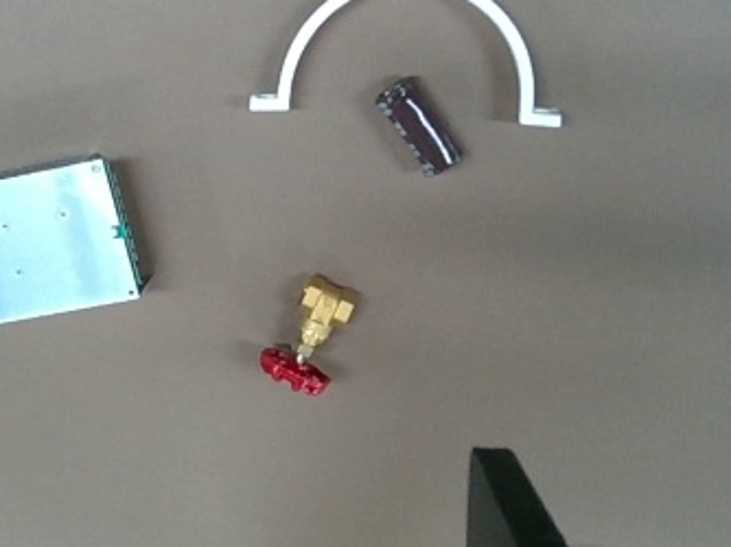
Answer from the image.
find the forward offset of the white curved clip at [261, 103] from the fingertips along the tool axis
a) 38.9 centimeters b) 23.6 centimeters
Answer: a
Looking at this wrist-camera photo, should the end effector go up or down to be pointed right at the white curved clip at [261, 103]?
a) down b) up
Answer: b
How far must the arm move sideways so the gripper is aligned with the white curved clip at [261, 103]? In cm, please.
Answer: Right: 0.3 centimeters
